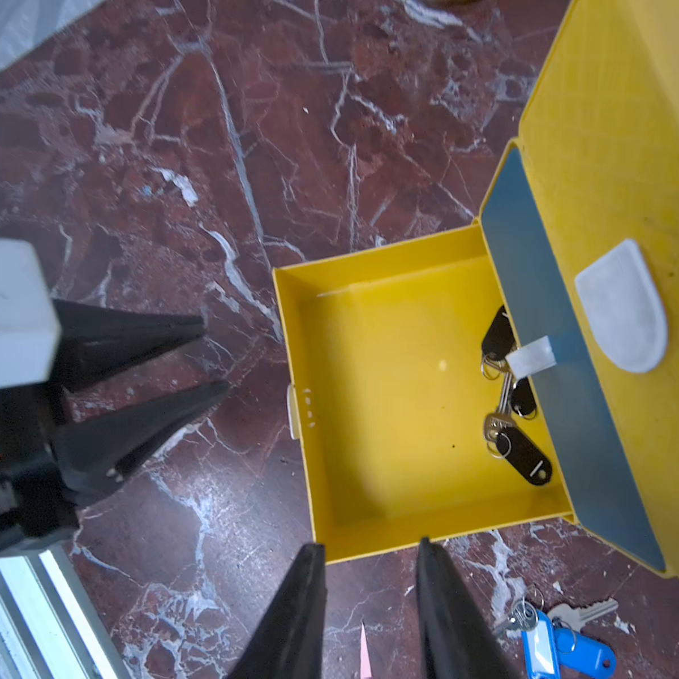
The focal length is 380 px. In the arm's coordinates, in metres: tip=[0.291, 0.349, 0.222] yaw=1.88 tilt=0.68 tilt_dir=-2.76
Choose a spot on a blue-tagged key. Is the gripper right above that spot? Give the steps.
Blue-tagged key: at (557, 647)
Going straight down, the gripper lands at: (386, 472)
Error right in the picture ≈ 0.123 m
Error up in the picture ≈ -0.110 m
Picture right, in the arm's axes = (cos(yaw), sin(yaw)) = (cos(1.88), sin(1.88)) = (-0.304, 0.953)
Picture up, in the arm's axes = (-sin(yaw), cos(yaw)) = (-0.953, -0.304)
Move = error right * picture right + error up * picture up = 0.123 * (-0.304, 0.953) + (-0.110) * (-0.953, -0.304) = (0.067, 0.151) m
Goal = tip + move = (0.291, 0.349) + (0.067, 0.151) = (0.358, 0.500) m
Distance to move = sqrt(0.067^2 + 0.151^2) = 0.165 m
Lined up (within 0.02 m)? 0.165 >= 0.02, so no
